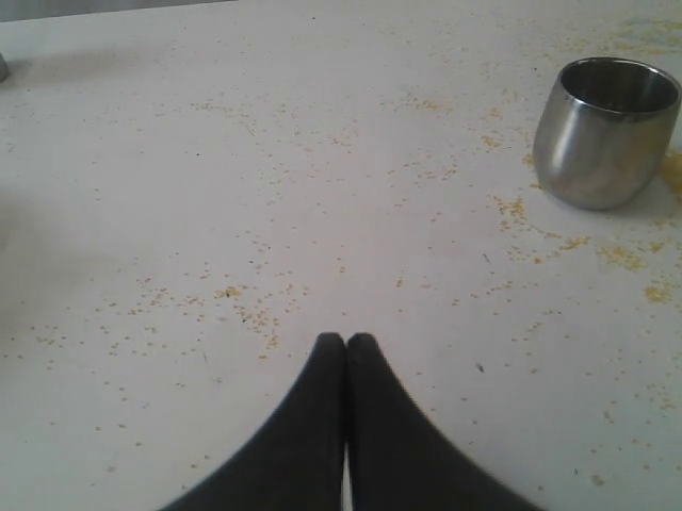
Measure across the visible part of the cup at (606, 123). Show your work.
True size ≈ 9.4 cm
Opposite edges: (579, 207), (628, 60)
Size in pixels = √((628 − 579)² + (207 − 60)²) = 155 px
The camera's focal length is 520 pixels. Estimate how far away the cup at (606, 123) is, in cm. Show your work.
Depth = focal length × true size / size in pixels = 520 × 9.4 / 155 = 31.5 cm
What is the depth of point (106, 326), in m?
0.293
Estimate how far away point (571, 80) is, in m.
0.328
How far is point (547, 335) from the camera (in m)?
0.273
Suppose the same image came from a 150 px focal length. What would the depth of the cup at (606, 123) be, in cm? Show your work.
Depth = focal length × true size / size in pixels = 150 × 9.4 / 155 = 9.1 cm
